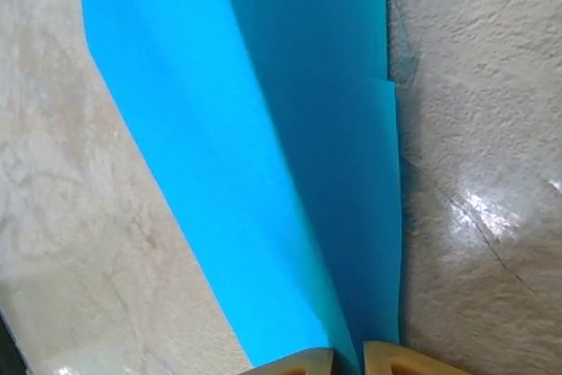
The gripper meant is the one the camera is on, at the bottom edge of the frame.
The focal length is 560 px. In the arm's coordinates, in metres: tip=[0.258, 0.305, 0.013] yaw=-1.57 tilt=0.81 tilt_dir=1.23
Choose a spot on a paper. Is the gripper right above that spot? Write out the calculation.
Paper: pixel (267, 44)
Going straight down, the gripper lands at: (351, 370)
Error right in the image ≈ -0.011 m
Error up in the image ≈ 0.054 m
Image right, in the arm's axes = (cos(yaw), sin(yaw)) = (cos(-1.57), sin(-1.57)) = (0.001, -1.000)
Image up, in the arm's axes = (-sin(yaw), cos(yaw)) = (1.000, 0.001)
Move = error right · image right + error up · image up = -0.011 · (0.001, -1.000) + 0.054 · (1.000, 0.001) = (0.054, 0.011) m
Goal = tip + move = (0.258, 0.305) + (0.054, 0.011) = (0.312, 0.316) m
Distance to move = √(0.054² + 0.011²) = 0.055 m
Lined up (within 0.02 m)? 0.055 ≥ 0.02, so no
